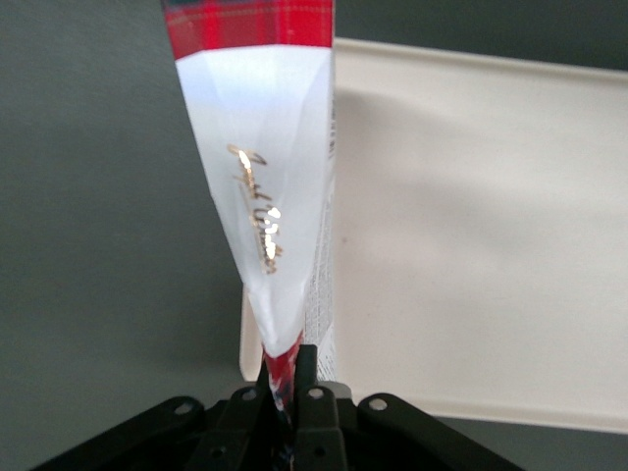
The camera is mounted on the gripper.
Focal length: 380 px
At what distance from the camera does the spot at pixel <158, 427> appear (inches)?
4.0 in from the camera.
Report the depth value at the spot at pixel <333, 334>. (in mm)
I'd say 289 mm.
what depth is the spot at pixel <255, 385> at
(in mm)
It's 125 mm away.
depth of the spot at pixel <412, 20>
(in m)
I'd say 0.235 m.
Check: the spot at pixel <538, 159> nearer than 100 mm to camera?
No
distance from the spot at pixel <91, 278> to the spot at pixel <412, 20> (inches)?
Looks like 11.3 in.
